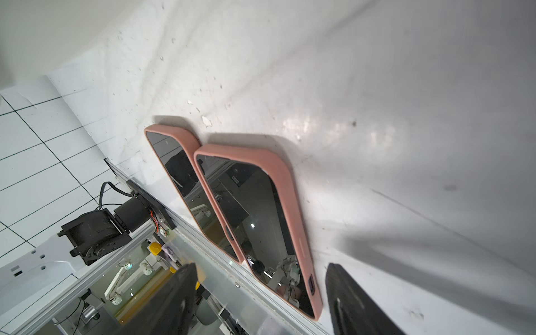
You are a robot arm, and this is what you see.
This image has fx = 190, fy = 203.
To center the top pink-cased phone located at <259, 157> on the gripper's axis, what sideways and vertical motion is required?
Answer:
Left by 2 millimeters and up by 52 millimeters.
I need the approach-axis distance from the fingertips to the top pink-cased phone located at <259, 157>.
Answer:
Approximately 19 millimeters.
